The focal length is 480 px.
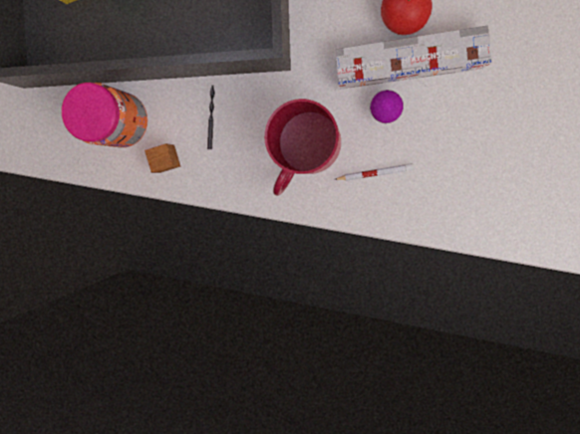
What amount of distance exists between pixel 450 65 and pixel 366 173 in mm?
169

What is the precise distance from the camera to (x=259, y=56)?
575 millimetres

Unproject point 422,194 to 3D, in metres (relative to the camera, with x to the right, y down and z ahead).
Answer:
(0.177, -0.030, 0.637)

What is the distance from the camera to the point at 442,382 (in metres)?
0.924

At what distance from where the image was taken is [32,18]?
685 millimetres

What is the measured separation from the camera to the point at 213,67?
0.608 meters

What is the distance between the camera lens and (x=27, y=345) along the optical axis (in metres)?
0.796

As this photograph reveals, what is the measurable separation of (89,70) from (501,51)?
0.528 m

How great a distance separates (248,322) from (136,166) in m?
0.521

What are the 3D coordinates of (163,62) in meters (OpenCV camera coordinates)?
(-0.157, -0.194, 0.591)

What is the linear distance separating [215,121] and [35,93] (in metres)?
0.278

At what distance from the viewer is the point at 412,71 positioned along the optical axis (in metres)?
0.589

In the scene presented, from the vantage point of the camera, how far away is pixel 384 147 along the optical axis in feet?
2.092

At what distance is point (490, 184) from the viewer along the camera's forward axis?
624mm

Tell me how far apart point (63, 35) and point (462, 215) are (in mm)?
616

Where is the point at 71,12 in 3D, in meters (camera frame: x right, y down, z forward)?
(-0.313, -0.293, 0.677)

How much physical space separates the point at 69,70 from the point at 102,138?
4.07 inches

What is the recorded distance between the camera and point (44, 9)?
0.682m
